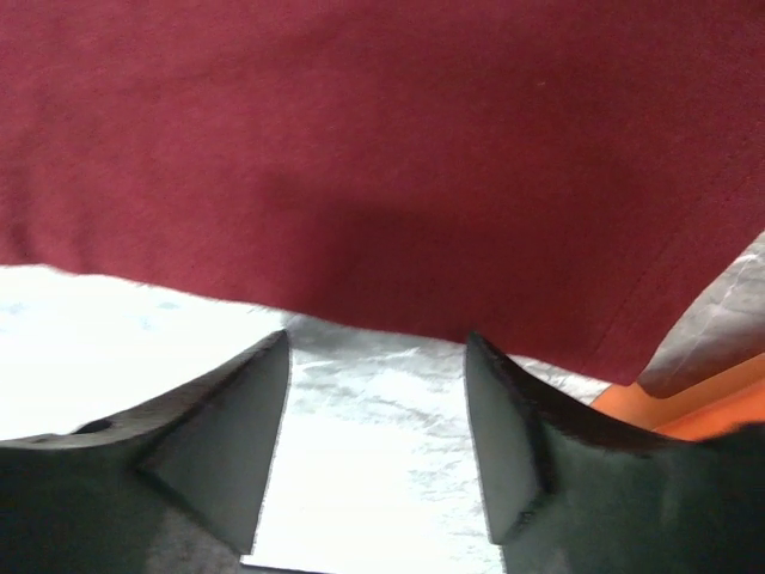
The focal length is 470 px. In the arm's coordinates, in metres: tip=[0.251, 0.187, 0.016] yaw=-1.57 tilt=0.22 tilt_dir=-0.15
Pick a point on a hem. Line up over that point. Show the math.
Hem: at (378, 317)
Going straight down, the gripper lands at: (375, 332)
Offset right in the picture ≈ 0.001 m
Offset up in the picture ≈ 0.007 m
Picture right, in the arm's axes = (cos(yaw), sin(yaw)) = (cos(-1.57), sin(-1.57)) = (0.001, -1.000)
Picture up, in the arm's axes = (-sin(yaw), cos(yaw)) = (1.000, 0.001)
Move = offset right × picture right + offset up × picture up = 0.001 × (0.001, -1.000) + 0.007 × (1.000, 0.001) = (0.007, -0.001) m
Goal = tip + move = (0.251, 0.187) + (0.007, -0.001) = (0.258, 0.186) m
Length of the move = √(0.007² + (-0.001)²) = 0.007 m
Lined up before moving (within 0.02 m)? 0.007 < 0.02, so yes
